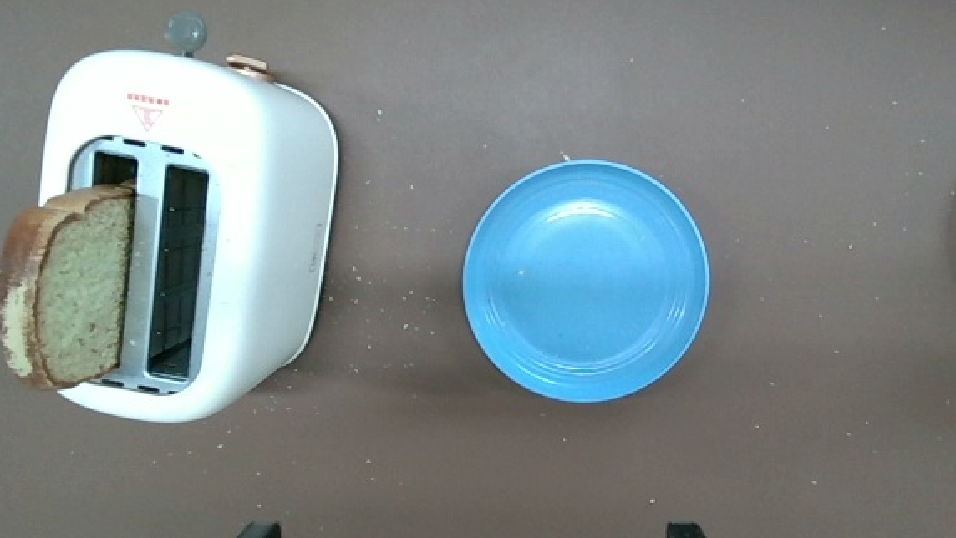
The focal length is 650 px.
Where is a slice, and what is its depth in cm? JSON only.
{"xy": [67, 249], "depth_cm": 32.6}
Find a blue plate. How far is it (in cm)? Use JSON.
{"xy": [587, 259], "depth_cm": 53.5}
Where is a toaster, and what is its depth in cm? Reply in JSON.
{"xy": [228, 151], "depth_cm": 36.8}
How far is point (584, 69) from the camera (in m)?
0.52
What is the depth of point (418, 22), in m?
0.51
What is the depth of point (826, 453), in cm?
57.5
